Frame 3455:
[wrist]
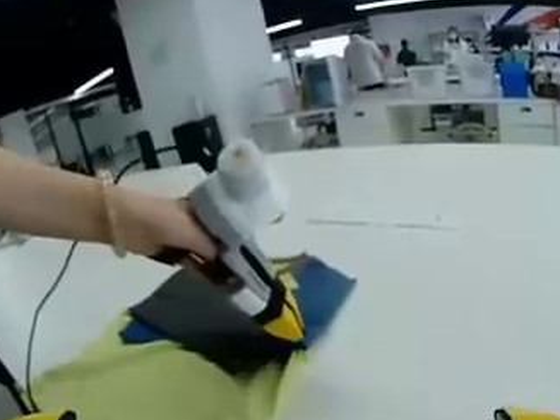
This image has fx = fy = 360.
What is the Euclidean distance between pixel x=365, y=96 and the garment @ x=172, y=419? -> Approx. 280.6 cm
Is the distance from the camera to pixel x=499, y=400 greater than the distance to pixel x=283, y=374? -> No
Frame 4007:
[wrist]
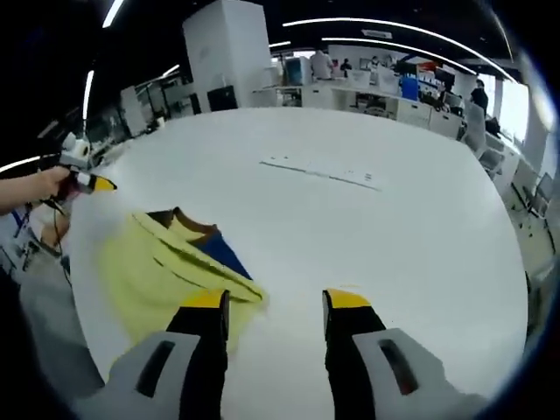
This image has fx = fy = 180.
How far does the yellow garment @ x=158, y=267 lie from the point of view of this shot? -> Approx. 23.9 cm
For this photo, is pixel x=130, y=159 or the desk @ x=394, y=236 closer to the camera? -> The desk @ x=394, y=236
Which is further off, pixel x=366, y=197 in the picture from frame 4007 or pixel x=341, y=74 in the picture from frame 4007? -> Pixel x=341, y=74 in the picture from frame 4007
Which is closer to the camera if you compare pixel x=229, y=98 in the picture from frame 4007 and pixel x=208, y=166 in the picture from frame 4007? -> Pixel x=208, y=166 in the picture from frame 4007
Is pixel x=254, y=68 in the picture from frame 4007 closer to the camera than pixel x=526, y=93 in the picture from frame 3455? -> No
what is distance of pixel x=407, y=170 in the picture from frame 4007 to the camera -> Approx. 35.6 cm
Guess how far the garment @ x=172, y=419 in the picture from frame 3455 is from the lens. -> Approx. 31.5 cm
